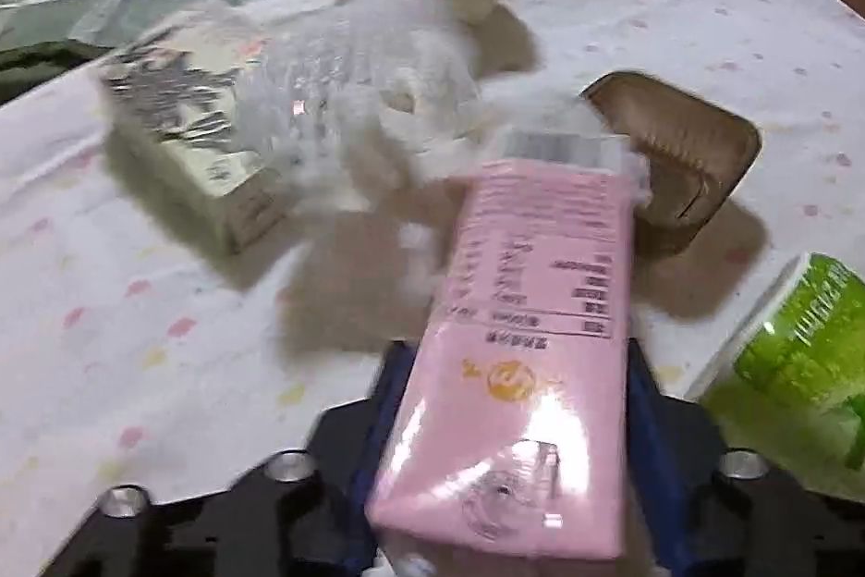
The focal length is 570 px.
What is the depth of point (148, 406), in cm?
14.3
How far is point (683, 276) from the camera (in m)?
0.190
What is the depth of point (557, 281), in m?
0.112
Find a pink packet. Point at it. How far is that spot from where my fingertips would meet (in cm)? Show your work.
Where the fingertips would meet: pixel (507, 369), depth ≈ 13.1 cm
Pink packet: pixel (499, 490), depth ≈ 7.7 cm
Ahead = object depth − fingertip depth = 7.7 − 13.1 = -5.4 cm
Right of the fingertips ≈ -0.1 cm
Down from the fingertips ≈ 0.5 cm
Straight-line distance = √(ahead² + right² + down²) = √((-5.4)² + (-0.1)² + 0.5²) = 5.4 cm
